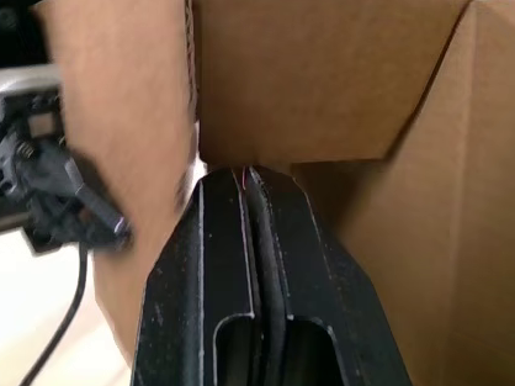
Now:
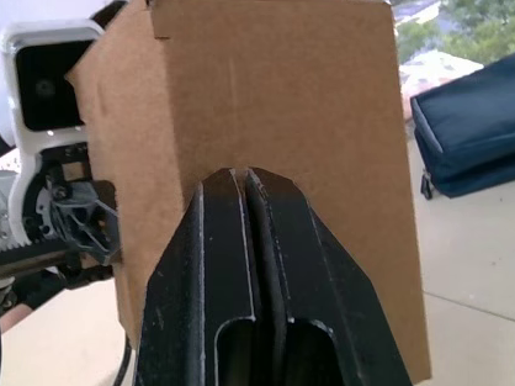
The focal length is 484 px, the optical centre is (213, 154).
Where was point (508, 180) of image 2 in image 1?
hidden
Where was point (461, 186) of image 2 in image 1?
hidden
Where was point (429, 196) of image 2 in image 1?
hidden
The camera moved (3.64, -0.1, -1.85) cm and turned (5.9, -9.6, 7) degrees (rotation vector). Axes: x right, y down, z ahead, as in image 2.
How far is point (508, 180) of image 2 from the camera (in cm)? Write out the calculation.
In image 1: hidden, so can't triangulate
Depth by eye ~ 46.6 cm
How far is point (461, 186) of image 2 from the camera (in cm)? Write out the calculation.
In image 1: hidden, so can't triangulate
Depth by eye ~ 48.4 cm
